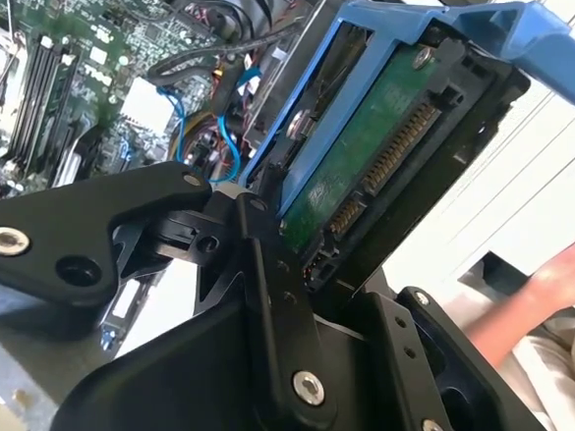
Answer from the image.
Which of the surface at [525, 169] and the surface at [342, 333] is at the greater distance from the camera? Answer: The surface at [525, 169].
For this image, determine the depth of the surface at [195, 170]. Answer: Around 11.6 cm.
If I'm looking through this camera, how far away is the surface at [466, 429]? Answer: Around 9.3 cm.
distance camera the surface at [530, 269] Answer: Around 67.2 cm.
How far does the camera sit from the surface at [395, 405]? Answer: Around 7.5 cm.
How far does the surface at [368, 299] lie from the point of view of this shot? Answer: Around 10.5 cm.
